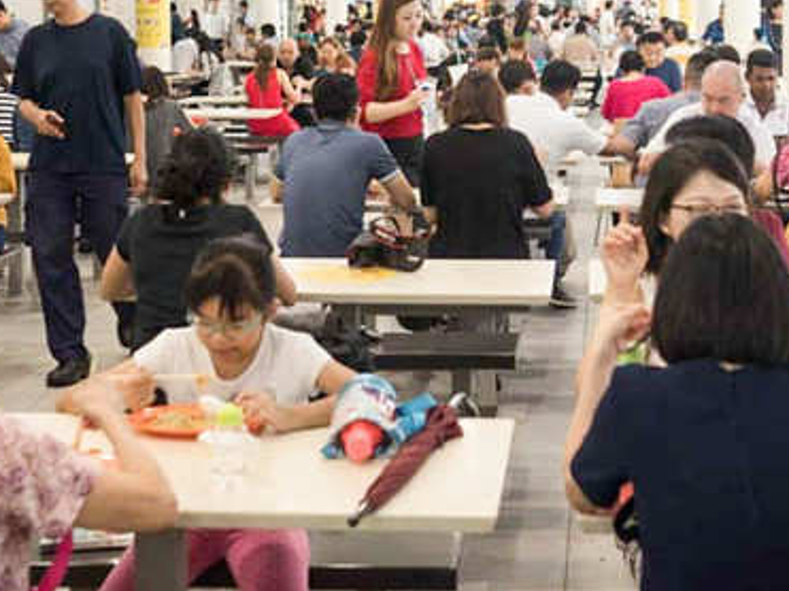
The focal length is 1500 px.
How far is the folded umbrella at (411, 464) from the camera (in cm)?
301.1
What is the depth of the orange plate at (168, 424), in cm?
326.0
